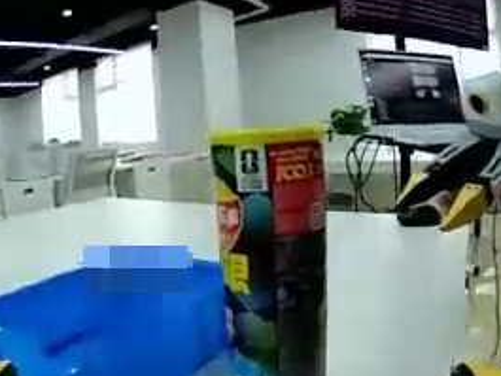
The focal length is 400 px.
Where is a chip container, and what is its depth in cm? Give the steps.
Pixel: (273, 284)
Edge pixels: (225, 289), (325, 280)
Apparent span = √((325 − 225)² + (289 − 280)²) = 100 px
Physical span ≈ 5.8 cm
Distance from the camera = focal length × physical span / apparent span = 400 × 5.8 / 100 = 23.2 cm
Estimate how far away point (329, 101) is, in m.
4.608
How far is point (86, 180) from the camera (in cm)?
287.0
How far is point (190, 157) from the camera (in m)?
3.638
